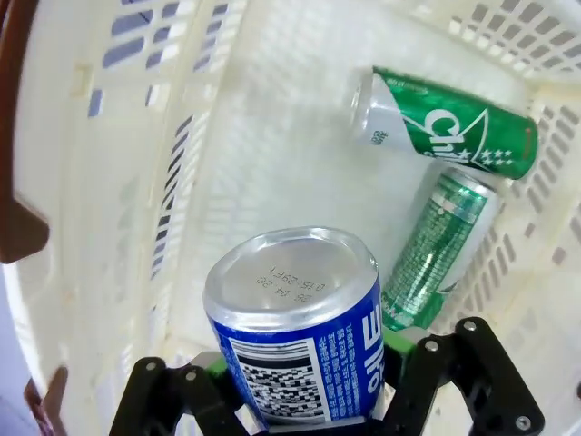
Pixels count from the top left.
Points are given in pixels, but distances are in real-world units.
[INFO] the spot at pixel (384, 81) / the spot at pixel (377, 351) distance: 153 mm
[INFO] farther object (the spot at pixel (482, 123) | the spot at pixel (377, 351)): the spot at pixel (482, 123)
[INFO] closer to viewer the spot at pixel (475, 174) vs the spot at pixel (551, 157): the spot at pixel (551, 157)
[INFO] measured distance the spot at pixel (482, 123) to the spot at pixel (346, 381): 175 mm
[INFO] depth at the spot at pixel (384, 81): 178 mm
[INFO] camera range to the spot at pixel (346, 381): 90 mm
